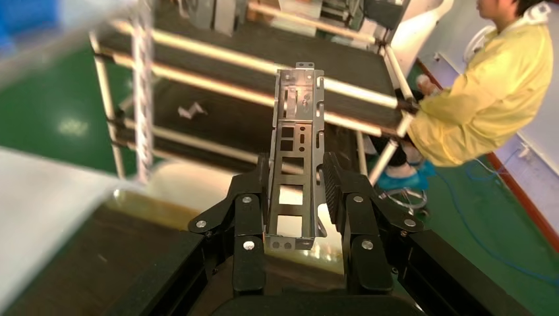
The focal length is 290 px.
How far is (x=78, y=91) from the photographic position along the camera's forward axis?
70.94 inches

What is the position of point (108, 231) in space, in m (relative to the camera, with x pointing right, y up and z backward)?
(-0.246, -0.100, -0.407)

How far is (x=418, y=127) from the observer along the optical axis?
65.20 inches

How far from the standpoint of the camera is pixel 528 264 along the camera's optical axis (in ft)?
7.450

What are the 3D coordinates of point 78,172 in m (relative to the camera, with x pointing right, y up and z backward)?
(-0.406, -0.022, -0.574)

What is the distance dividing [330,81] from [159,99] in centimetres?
82.7

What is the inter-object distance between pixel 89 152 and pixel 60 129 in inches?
9.08

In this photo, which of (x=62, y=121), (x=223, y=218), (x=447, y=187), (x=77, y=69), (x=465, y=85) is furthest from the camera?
(x=447, y=187)

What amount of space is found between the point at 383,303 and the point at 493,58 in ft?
5.172

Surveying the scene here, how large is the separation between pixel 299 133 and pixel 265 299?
0.121 m

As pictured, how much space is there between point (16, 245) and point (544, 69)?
5.949 feet

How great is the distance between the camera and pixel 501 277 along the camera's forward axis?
81.00 inches

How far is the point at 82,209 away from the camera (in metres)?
0.510

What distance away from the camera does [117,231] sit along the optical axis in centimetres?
41.0

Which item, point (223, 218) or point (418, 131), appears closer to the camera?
point (223, 218)

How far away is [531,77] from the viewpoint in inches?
48.86

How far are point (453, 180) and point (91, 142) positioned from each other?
2.977m

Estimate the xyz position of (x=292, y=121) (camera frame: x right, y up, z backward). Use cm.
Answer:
(0.8, 2.6, -18.4)

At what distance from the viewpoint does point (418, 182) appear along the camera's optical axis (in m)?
2.022

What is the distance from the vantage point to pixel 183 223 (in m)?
0.437

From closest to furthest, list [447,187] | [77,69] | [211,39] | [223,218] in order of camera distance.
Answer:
[223,218] < [211,39] < [77,69] < [447,187]

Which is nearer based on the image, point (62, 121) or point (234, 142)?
point (234, 142)

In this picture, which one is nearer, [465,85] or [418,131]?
[465,85]
